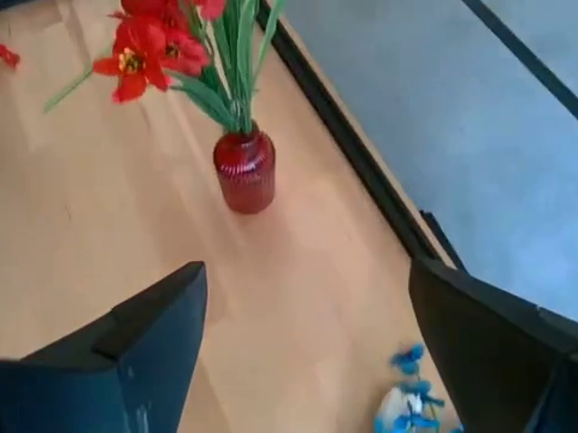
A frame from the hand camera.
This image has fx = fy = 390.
Prompt: Compare the spot at (478, 67) with the spot at (235, 156): which one is closer to the camera?
[A] the spot at (478, 67) [B] the spot at (235, 156)
Response: B

Prompt: Compare the spot at (211, 206) with the spot at (454, 53): which one is closer to the camera?
[A] the spot at (211, 206) [B] the spot at (454, 53)
Response: A

Prompt: Compare the spot at (304, 236) with the spot at (464, 94): which one is closer to the camera?
[A] the spot at (304, 236) [B] the spot at (464, 94)
Response: A

